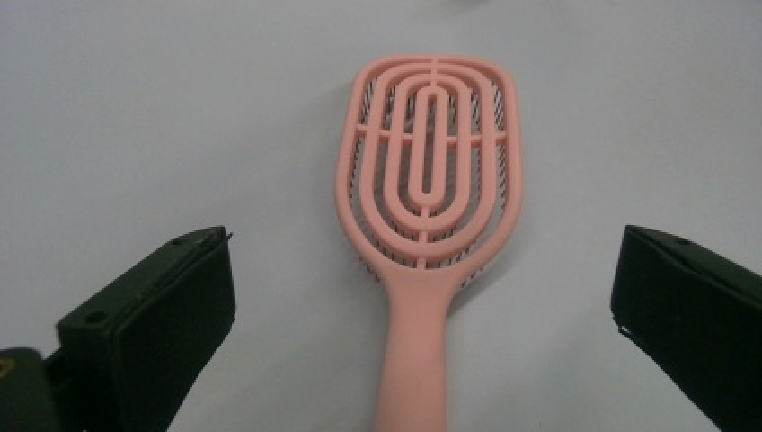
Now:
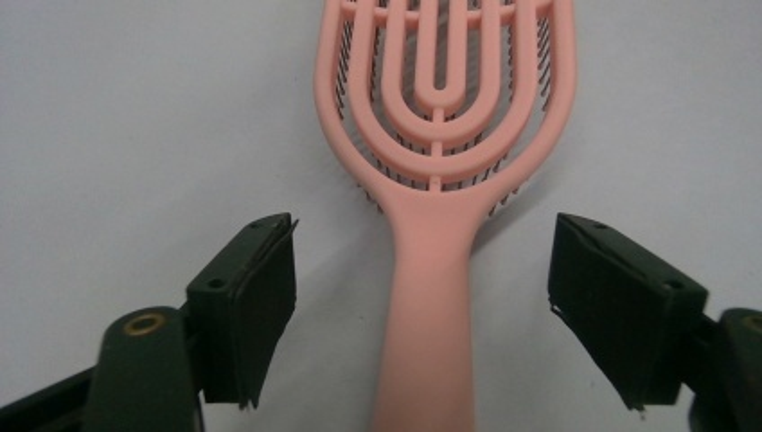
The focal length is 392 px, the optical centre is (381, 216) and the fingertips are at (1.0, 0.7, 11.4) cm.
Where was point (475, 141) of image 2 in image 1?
[451, 232]
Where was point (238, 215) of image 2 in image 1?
[260, 278]
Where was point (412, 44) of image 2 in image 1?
[406, 155]
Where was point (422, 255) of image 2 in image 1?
[410, 316]
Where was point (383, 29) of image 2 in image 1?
[386, 145]
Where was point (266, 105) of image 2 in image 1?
[287, 189]
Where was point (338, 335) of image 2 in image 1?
[340, 381]
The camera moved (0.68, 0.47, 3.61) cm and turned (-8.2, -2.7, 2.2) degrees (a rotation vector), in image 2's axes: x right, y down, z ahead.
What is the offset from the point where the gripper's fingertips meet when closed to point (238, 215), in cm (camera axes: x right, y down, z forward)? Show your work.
Same point in image 1: (260, 278)
Lens distortion: small
With the camera's turn undone = (260, 278) rotated by (8.2, 2.7, -2.2) degrees = (283, 225)
Parallax in x = 283 - 238 = 45 px
Pixels from centre = 283 - 381 = -98 px
Depth = (focal length · move right - pixels from centre · move ahead) / parallax = (392 · 0.68 - (-98) · 3.61) / 45 = (266.56 - (-353.78)) / 45 = 620.34 / 45 = 13.8 cm
Right of the camera = (x - centre x) · depth / focal length = (238 - 381) · 13.8 / 392 = -5.0 cm
Down from the camera = (y - centre y) · depth / focal length = (215 - 216) · 13.8 / 392 = 0.0 cm
Offset = (right, down, depth) - fingertips = (-5.0, 0.0, 13.8) - (1.0, 0.7, 11.4) = (-6.0, -0.7, 2.4) cm
Would the fingertips close on that exact spot? no
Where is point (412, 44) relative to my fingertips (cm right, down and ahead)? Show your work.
Same point in image 1: (406, 155)
Lens distortion: small
With the camera's turn undone = (406, 155) rotated by (8.2, 2.7, -2.2) degrees = (422, 94)
Parallax in y = 94 - 44 = 50 px
Pixels from centre = 94 - 216 = -122 px
Depth = (focal length · move down - pixels from centre · move ahead) / parallax = (392 · 0.47 - (-122) · 3.61) / 50 = (184.24 - (-440.42)) / 50 = 624.66 / 50 = 12.5 cm
Right of the camera = (x - centre x) · depth / focal length = (412 - 381) · 12.5 / 392 = 1.0 cm
Down from the camera = (y - centre y) · depth / focal length = (44 - 216) · 12.5 / 392 = -5.5 cm
Offset = (right, down, depth) - fingertips = (1.0, -5.5, 12.5) - (1.0, 0.7, 11.4) = (0.0, -6.2, 1.1) cm
Would the fingertips close on that exact spot? no
